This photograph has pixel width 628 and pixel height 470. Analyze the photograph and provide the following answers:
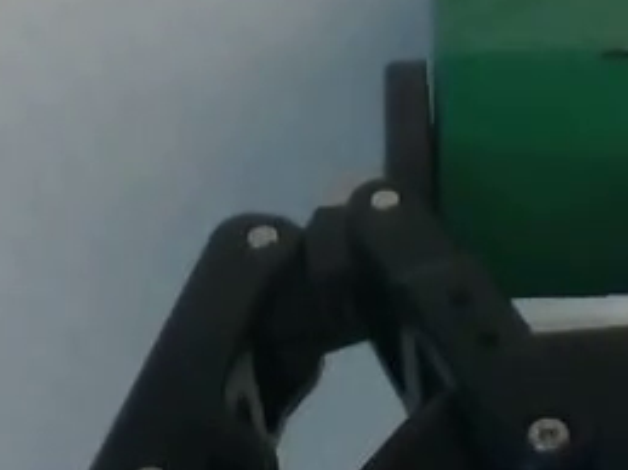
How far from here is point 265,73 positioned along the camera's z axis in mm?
352

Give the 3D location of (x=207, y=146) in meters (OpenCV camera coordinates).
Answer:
(-0.026, -0.022, 0.367)

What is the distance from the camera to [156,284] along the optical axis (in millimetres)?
396

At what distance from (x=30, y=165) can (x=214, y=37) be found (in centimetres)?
6.4

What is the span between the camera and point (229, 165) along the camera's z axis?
0.370m

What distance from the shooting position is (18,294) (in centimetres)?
40.5

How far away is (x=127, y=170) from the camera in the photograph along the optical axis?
37.5cm

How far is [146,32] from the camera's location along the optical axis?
0.350m

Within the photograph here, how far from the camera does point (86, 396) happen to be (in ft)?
1.394

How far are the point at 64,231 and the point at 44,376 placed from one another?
0.054 m

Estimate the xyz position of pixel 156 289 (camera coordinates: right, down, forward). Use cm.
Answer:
(-4.2, 1.5, 39.7)

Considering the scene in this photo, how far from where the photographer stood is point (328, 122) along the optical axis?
14.09 inches

